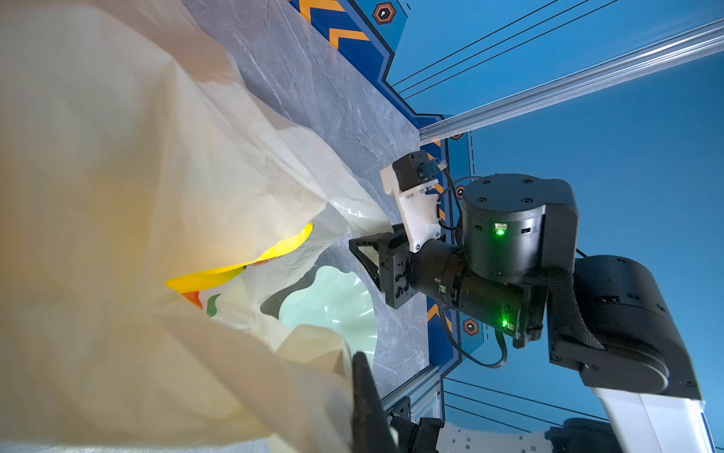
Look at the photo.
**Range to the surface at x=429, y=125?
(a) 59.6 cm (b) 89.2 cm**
(b) 89.2 cm

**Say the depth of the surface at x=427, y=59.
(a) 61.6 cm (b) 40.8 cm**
(a) 61.6 cm

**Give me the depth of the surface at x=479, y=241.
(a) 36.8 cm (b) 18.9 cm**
(b) 18.9 cm

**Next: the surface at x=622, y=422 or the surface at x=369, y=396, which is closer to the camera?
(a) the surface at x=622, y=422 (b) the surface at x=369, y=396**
(b) the surface at x=369, y=396

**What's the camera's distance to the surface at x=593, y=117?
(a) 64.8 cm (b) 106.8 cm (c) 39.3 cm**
(a) 64.8 cm

